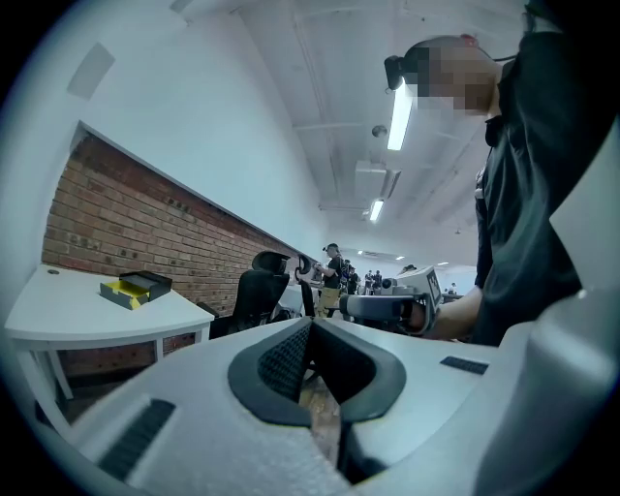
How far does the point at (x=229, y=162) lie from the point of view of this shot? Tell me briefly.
Its depth is about 107.0 cm.
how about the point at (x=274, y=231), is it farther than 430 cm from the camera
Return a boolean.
false
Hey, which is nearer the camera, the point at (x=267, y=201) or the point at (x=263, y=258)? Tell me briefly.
The point at (x=263, y=258), it seems.
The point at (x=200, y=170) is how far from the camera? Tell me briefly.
About 83.6 cm.
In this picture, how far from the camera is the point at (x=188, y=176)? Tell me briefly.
Maybe 76.8 cm.
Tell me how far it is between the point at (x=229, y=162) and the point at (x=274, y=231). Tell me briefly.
Somewhere around 108.5 cm.
